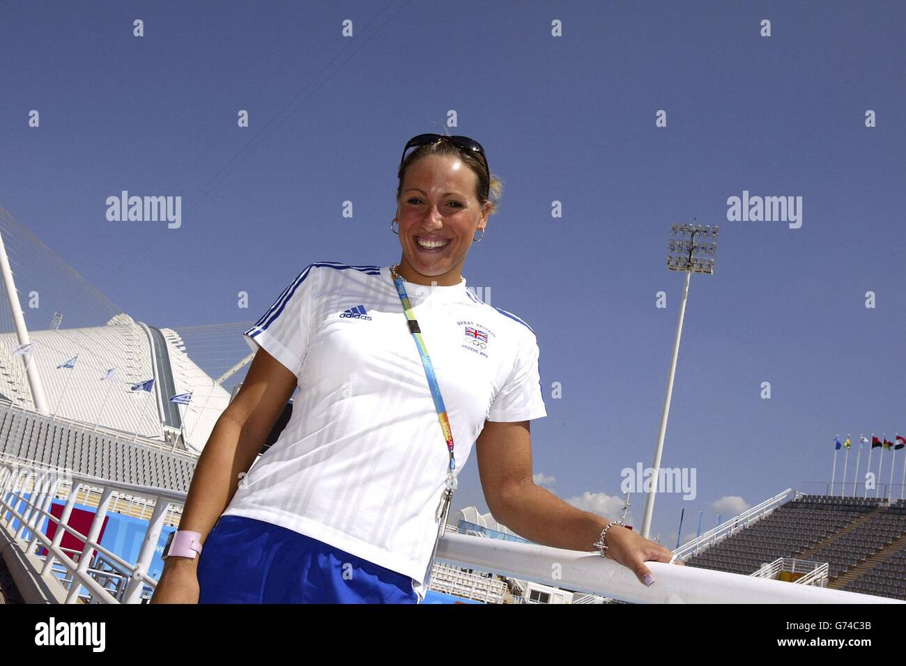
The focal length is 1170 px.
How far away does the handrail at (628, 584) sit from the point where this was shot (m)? 1.781
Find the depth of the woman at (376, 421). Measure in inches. 74.7
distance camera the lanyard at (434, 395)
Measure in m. 1.937
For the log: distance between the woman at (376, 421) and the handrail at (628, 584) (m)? 0.474
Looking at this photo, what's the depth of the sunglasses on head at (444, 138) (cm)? 210.8
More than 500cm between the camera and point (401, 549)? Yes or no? No.
